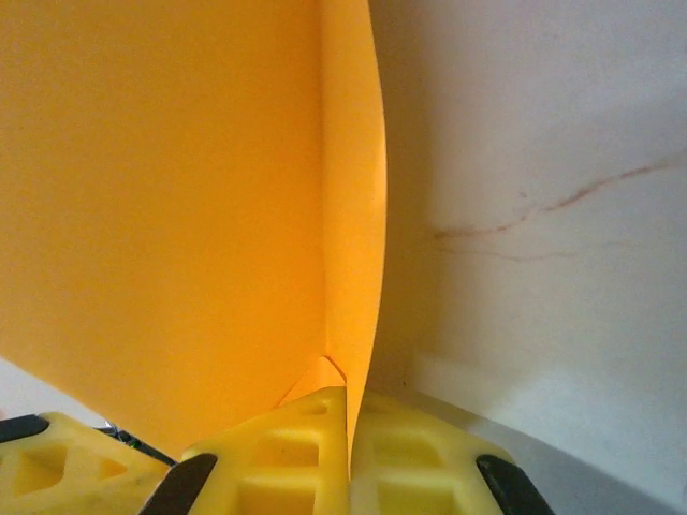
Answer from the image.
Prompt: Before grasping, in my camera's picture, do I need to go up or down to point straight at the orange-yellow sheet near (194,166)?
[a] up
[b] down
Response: [a]

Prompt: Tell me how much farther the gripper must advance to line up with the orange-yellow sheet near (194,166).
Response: 0.7 inches

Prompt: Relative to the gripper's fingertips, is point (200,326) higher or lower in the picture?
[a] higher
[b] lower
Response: [a]

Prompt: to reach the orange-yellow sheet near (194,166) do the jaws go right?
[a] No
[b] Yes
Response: [a]

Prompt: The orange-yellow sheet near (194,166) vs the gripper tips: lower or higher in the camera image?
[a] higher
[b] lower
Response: [a]

